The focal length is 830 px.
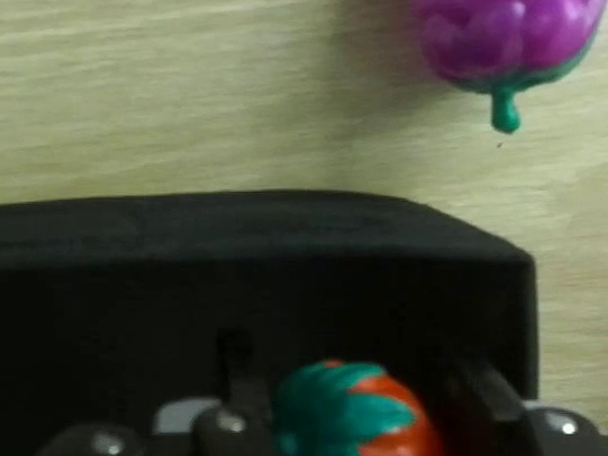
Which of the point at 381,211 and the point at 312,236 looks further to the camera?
the point at 381,211

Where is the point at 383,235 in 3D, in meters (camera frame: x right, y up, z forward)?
(0.017, -0.002, 0.183)

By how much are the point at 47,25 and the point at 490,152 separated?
13.0cm

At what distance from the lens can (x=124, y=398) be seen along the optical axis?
23.4cm

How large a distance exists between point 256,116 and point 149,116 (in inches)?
1.18

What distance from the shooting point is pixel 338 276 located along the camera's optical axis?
24.2 centimetres

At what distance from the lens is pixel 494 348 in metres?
0.196

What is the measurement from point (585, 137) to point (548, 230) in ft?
0.095

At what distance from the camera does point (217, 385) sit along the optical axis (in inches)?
9.46

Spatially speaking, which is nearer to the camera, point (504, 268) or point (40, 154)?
point (504, 268)

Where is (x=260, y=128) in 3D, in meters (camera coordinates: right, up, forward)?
(-0.013, 0.028, 0.236)

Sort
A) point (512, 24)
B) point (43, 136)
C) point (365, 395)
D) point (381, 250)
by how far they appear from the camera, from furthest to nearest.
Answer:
point (43, 136) → point (512, 24) → point (381, 250) → point (365, 395)

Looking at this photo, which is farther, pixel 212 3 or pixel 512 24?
pixel 212 3

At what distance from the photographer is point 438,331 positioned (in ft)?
0.791

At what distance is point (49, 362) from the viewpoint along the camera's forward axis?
22.8cm

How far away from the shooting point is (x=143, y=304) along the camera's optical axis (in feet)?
0.758

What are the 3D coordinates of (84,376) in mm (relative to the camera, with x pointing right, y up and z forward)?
(-63, -42, 231)

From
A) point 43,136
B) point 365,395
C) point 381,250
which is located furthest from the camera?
point 43,136

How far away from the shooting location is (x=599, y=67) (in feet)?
0.837

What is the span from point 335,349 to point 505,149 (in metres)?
0.077

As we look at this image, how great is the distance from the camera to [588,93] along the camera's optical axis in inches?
10.08

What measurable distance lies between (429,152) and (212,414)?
5.59 inches

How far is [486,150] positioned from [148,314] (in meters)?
0.109
